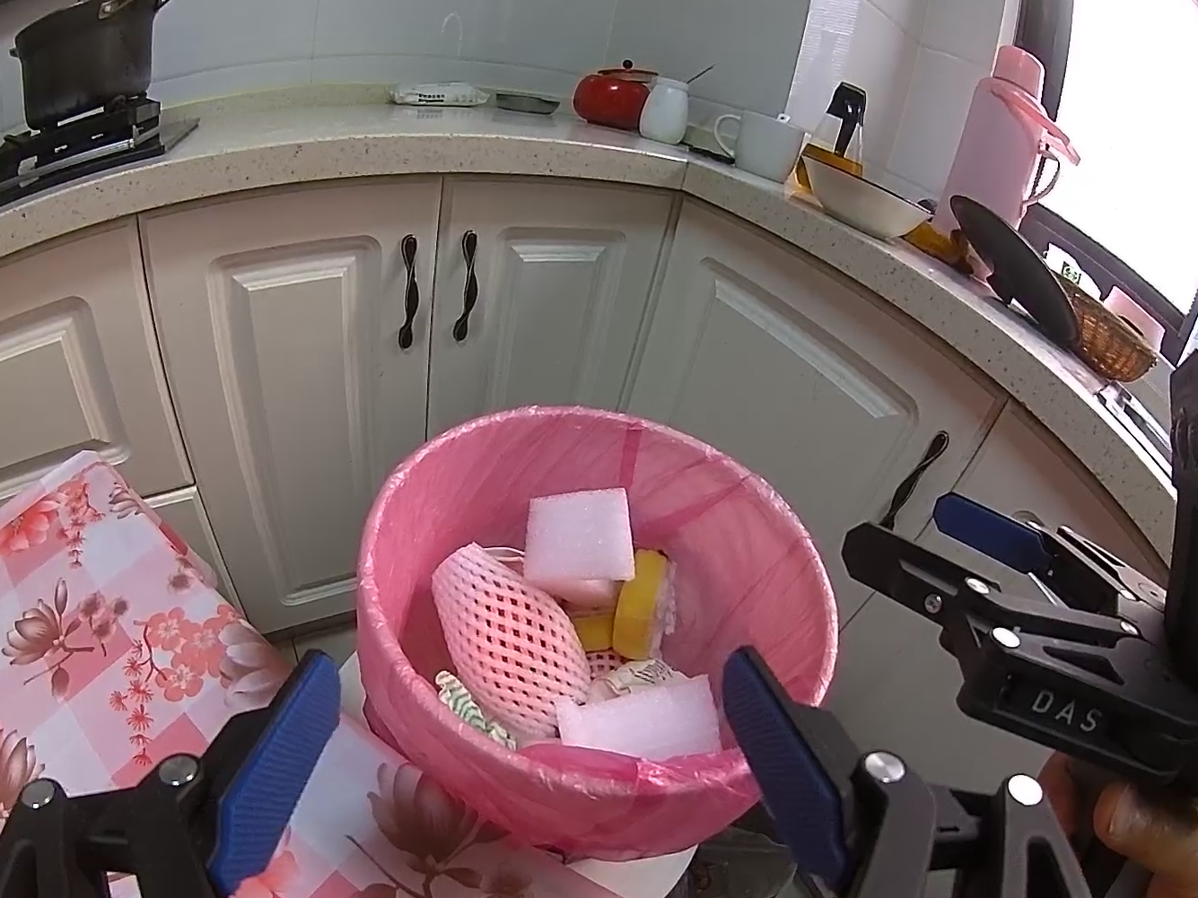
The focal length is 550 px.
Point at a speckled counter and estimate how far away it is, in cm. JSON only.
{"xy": [355, 155], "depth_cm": 38.4}
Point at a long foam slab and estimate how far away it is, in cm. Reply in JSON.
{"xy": [638, 716], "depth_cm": 27.1}
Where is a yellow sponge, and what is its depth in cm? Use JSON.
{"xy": [638, 608], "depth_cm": 33.7}
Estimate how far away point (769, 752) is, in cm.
8.7
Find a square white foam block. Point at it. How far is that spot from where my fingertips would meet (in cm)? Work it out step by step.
Where the fingertips would meet: at (529, 655), depth ≈ 13.1 cm
Square white foam block: at (580, 536), depth ≈ 31.0 cm
Ahead = object depth - fingertip depth = 31.0 - 13.1 = 17.9 cm
Right of the fingertips ≈ 2.8 cm
Down from the fingertips ≈ -2.0 cm
Distance = √(ahead² + right² + down²) = √(17.9² + 2.8² + (-2.0)²) = 18.2 cm
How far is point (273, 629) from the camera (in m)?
0.799
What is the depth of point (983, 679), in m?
0.087
